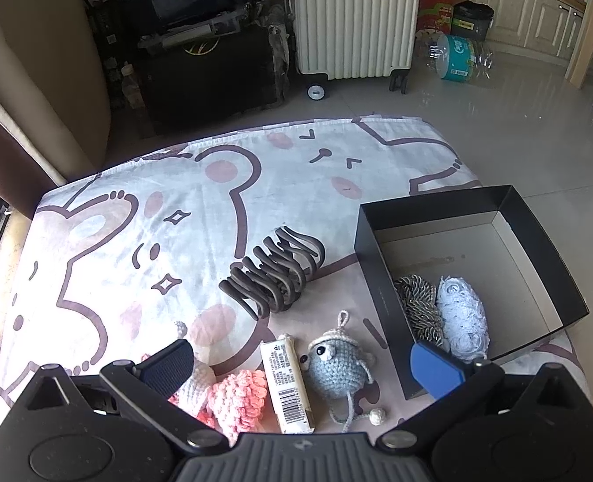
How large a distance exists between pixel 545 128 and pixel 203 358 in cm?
122.1

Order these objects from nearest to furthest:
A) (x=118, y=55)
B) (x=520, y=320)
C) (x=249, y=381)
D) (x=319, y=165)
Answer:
1. (x=249, y=381)
2. (x=520, y=320)
3. (x=319, y=165)
4. (x=118, y=55)

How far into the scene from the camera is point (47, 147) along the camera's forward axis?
0.425m

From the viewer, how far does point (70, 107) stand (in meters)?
0.512

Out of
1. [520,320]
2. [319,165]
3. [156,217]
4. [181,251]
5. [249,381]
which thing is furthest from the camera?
[319,165]

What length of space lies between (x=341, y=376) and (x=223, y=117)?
0.779 meters

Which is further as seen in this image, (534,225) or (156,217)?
(156,217)

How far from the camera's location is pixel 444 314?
0.279 m

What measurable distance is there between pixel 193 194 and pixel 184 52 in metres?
0.488

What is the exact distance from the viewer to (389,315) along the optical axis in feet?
0.914

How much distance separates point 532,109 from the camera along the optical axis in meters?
0.938

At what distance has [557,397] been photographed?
6.5cm

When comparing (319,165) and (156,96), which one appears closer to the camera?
(319,165)

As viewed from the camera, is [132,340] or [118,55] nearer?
[132,340]

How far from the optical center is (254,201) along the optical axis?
16.66 inches

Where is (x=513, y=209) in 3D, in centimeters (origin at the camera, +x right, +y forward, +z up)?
(26.0, 33.4, 4.3)

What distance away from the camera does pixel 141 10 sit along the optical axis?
65.4 centimetres

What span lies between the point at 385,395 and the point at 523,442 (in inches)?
9.54

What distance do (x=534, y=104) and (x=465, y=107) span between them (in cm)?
40.8

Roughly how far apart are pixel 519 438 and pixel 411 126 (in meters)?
0.541

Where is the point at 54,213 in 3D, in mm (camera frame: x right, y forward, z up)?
(-410, 448, 55)

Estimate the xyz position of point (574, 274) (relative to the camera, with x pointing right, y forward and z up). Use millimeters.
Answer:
(603, 524, -58)

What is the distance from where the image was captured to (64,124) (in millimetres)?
463
